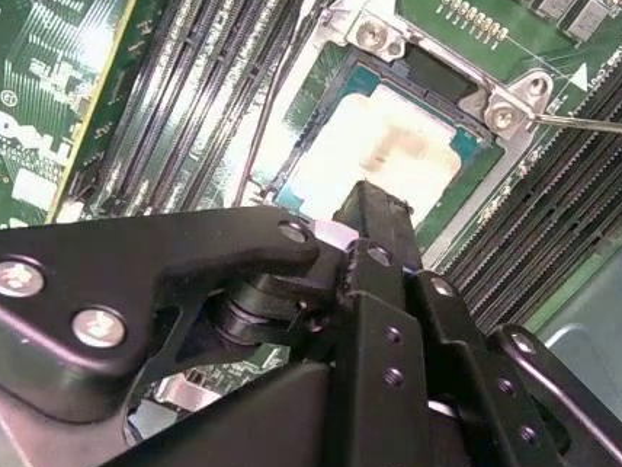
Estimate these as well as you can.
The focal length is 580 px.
(1) What's the camera's distance to the point at (x=603, y=118)?
Solution: 17.3cm
(2) From where this photo was taken, how far away is the point at (x=321, y=109)?
Solution: 17.9cm
(3) Determine whether the point at (x=304, y=35) is located at a distance greater than 24cm from the camera.
Solution: no
